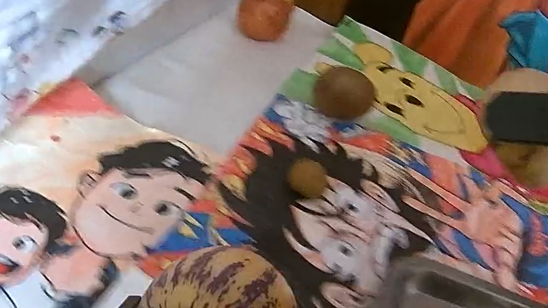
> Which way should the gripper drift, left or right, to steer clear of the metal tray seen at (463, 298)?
left
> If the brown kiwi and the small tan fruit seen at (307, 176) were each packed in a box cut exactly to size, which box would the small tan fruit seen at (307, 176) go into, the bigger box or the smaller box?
the smaller box
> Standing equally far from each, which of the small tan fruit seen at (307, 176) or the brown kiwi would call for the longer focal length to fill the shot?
the small tan fruit
